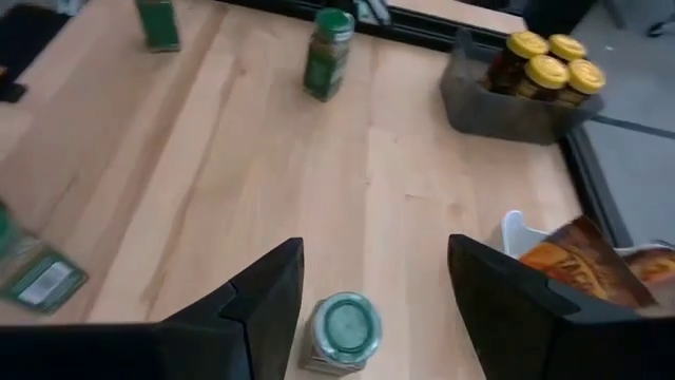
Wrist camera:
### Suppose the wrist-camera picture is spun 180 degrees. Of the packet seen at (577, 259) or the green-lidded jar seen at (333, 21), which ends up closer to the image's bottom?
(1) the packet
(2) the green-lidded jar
2

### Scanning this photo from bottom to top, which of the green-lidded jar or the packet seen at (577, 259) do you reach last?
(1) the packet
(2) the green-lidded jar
2

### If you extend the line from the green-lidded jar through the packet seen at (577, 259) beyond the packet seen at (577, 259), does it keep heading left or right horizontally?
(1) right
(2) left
1

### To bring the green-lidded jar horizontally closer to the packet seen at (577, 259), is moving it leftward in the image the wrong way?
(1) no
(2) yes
2

